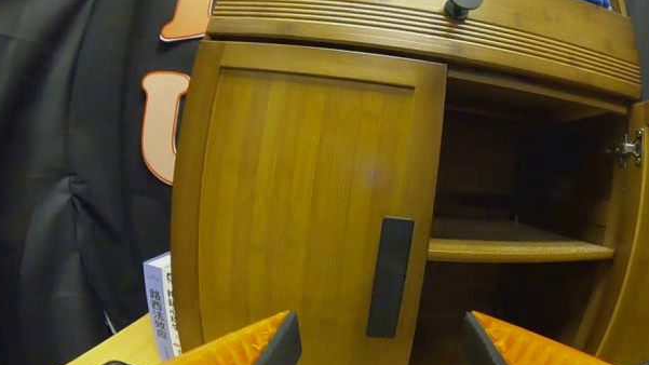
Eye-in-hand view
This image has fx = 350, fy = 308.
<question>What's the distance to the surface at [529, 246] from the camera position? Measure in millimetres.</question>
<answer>380</answer>
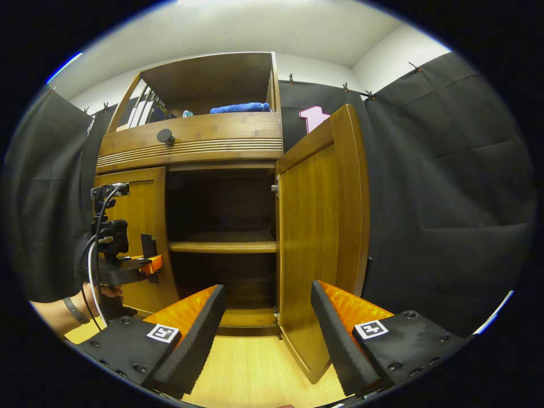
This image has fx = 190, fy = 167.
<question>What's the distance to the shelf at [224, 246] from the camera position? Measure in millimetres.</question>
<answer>449</answer>
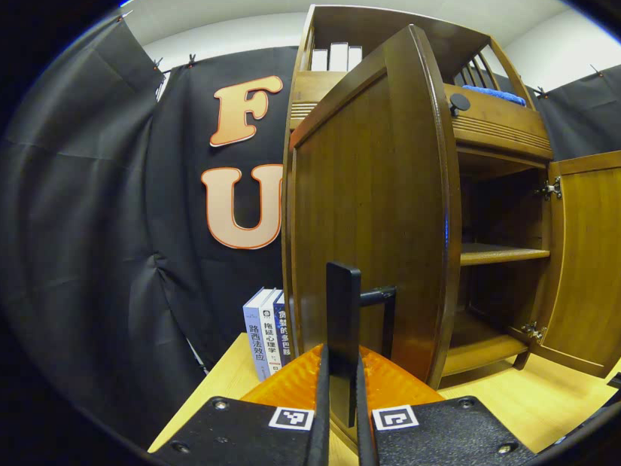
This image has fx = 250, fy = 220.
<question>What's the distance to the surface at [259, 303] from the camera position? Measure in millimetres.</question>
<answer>519</answer>
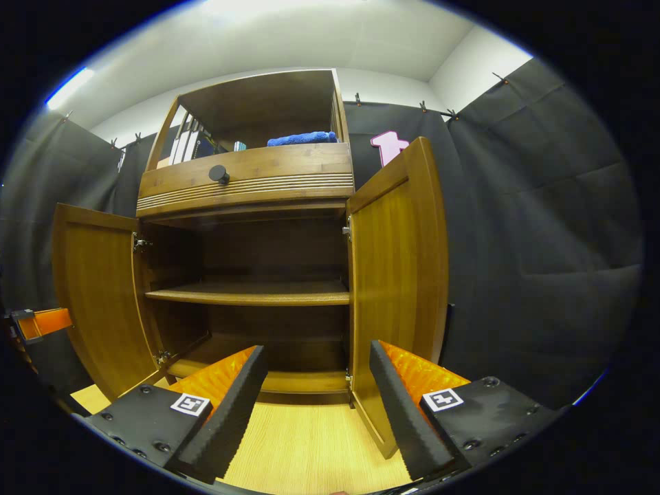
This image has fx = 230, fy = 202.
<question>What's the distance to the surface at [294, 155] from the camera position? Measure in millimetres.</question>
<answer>461</answer>
